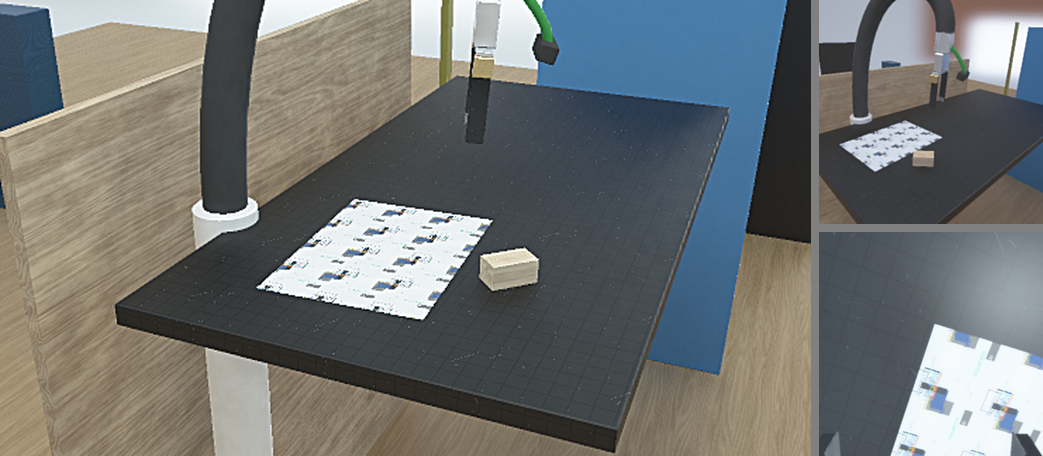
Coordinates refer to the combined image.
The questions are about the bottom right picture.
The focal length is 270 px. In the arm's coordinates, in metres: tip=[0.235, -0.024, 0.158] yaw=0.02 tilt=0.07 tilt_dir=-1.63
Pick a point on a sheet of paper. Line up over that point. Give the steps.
Sheet of paper: pixel (1000, 400)
Where the gripper would land: (926, 358)
Offset right in the image: about 0.070 m
Offset up in the image: about -0.041 m
Image right, in the arm's axes = (cos(yaw), sin(yaw)) = (cos(0.02), sin(0.02)) = (1.000, 0.020)
Image up, in the arm's axes = (-sin(yaw), cos(yaw)) = (-0.020, 1.000)
Move = offset right * image right + offset up * image up = 0.070 * (1.000, 0.020) + (-0.041) * (-0.020, 1.000) = (0.071, -0.040) m
Target = tip + move = (0.235, -0.024) + (0.071, -0.040) = (0.306, -0.064) m
Distance to move = sqrt(0.071^2 + (-0.040)^2) = 0.081 m
Already lined up (within 0.02 m)? 0.081 >= 0.02, so no
